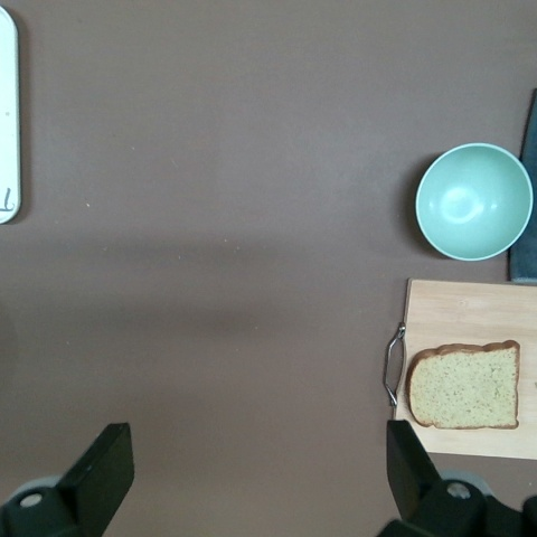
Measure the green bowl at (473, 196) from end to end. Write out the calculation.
Physical size ≈ 13.4 cm
Opposite edges: (473, 143), (473, 260)
Apparent size = 260 − 143 = 117 px
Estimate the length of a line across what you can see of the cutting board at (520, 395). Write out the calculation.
Physical size ≈ 23.5 cm
Opposite edges: (516, 457), (528, 287)
Apparent size = √((528 − 516)² + (457 − 287)²) = 170 px
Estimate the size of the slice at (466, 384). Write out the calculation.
Physical size ≈ 13.9 cm
Opposite edges: (407, 384), (516, 384)
Apparent size = 516 − 407 = 109 px
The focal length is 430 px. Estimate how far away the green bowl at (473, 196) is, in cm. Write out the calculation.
Depth = focal length × physical size ÷ apparent size = 430 × 13.4 ÷ 117 = 49.2 cm
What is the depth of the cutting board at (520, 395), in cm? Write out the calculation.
Depth = focal length × physical size ÷ apparent size = 430 × 23.5 ÷ 170 = 59.4 cm
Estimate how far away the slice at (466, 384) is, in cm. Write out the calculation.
Depth = focal length × physical size ÷ apparent size = 430 × 13.9 ÷ 109 = 54.8 cm
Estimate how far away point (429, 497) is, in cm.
10.4
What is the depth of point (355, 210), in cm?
54.9
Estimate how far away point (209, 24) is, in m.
0.519
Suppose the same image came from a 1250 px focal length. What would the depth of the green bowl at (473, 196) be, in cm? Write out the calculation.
Depth = focal length × physical size ÷ apparent size = 1250 × 13.4 ÷ 117 = 143.2 cm
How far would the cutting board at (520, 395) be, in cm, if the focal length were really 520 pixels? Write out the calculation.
Depth = focal length × physical size ÷ apparent size = 520 × 23.5 ÷ 170 = 71.9 cm
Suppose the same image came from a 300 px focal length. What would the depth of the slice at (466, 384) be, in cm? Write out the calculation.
Depth = focal length × physical size ÷ apparent size = 300 × 13.9 ÷ 109 = 38.3 cm
